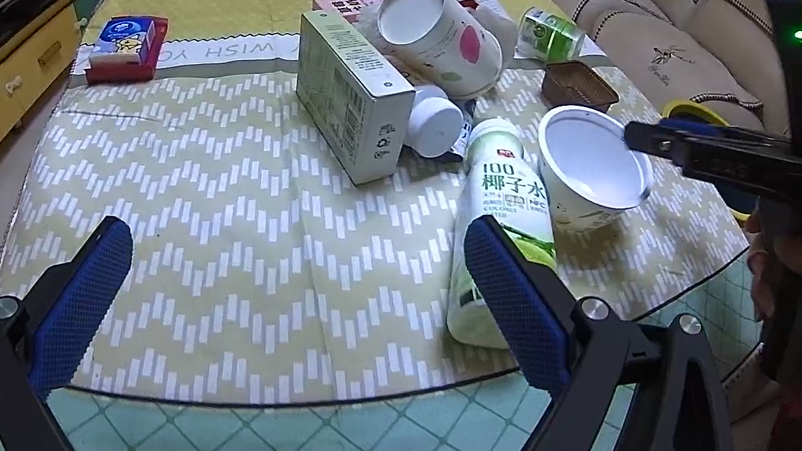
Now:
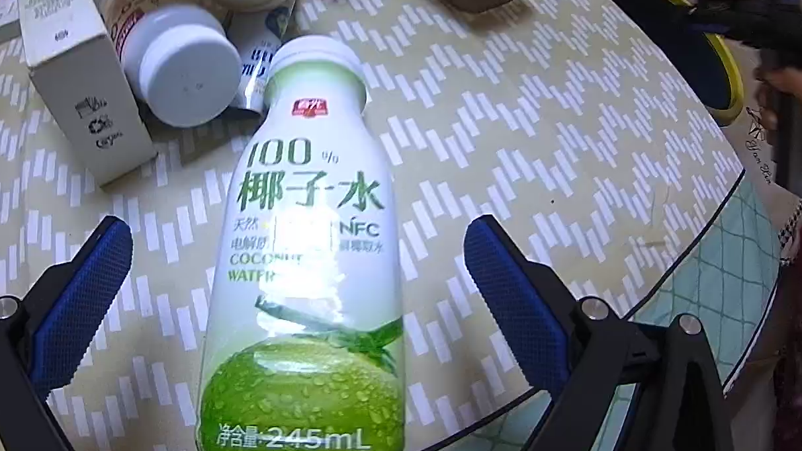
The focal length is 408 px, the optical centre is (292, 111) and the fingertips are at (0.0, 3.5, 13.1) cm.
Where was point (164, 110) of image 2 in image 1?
[420, 143]
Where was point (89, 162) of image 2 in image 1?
[350, 168]
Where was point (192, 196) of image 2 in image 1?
[419, 199]
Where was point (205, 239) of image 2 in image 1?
[429, 224]
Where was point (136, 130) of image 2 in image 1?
[397, 152]
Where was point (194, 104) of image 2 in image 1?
[435, 144]
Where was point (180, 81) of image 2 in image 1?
[434, 129]
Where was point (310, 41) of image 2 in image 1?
[499, 121]
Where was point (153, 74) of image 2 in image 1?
[424, 121]
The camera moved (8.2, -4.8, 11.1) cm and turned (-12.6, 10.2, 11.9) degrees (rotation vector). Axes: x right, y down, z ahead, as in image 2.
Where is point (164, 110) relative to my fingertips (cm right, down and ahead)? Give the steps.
Match in image 1: (420, 143)
Lens distortion: too large to triangulate
Estimated depth ≈ 14.8 cm
Right of the camera ≈ -4.8 cm
Down from the camera ≈ 0.0 cm
From the fingertips = (right, down, depth) − fingertips = (-4.8, 0.0, 14.8) − (0.0, 3.5, 13.1) = (-4.8, -3.5, 1.7) cm
Would closing now pinch that exact spot? no
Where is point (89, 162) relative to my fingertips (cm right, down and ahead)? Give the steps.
Match in image 1: (350, 168)
Lens distortion: too large to triangulate
Estimated depth ≈ 15.0 cm
Right of the camera ≈ -8.3 cm
Down from the camera ≈ 2.1 cm
From the fingertips = (right, down, depth) − fingertips = (-8.3, 2.1, 15.0) − (0.0, 3.5, 13.1) = (-8.3, -1.4, 1.9) cm
Would closing now pinch that exact spot? no
